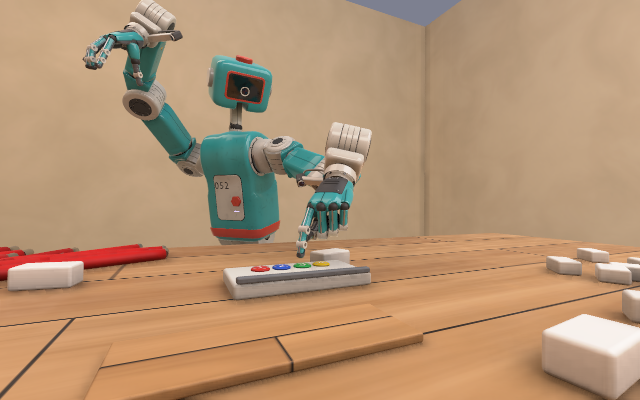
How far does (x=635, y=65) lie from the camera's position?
57.27 inches

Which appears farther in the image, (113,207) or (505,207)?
(505,207)

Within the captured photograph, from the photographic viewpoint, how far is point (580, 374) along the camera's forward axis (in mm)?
137

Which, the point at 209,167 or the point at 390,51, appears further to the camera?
the point at 390,51

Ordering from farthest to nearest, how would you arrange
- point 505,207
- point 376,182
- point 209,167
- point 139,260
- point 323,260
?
point 376,182 → point 505,207 → point 209,167 → point 139,260 → point 323,260

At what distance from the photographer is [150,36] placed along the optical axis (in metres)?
0.570

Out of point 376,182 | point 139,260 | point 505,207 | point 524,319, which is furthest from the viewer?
point 376,182

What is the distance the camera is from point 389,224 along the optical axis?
2552 millimetres

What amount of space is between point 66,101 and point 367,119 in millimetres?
1966

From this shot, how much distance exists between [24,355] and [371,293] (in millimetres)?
241

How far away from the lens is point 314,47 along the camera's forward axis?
89.75 inches

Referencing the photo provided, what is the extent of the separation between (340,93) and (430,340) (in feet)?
7.783

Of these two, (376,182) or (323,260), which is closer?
(323,260)

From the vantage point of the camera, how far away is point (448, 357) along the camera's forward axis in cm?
16.5

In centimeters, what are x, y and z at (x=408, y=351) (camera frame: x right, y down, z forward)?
(5.0, 8.6, 17.2)

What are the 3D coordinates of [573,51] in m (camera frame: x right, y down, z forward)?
(1.421, -0.833, 1.688)

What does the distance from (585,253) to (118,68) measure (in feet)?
7.276

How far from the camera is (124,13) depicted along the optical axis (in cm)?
177.4

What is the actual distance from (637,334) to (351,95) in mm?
2439

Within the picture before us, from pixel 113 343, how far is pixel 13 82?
7.067ft

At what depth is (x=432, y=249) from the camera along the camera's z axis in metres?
0.571

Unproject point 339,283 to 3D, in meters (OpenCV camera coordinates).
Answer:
(0.019, 0.083, 0.298)

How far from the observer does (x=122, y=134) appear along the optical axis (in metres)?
1.764
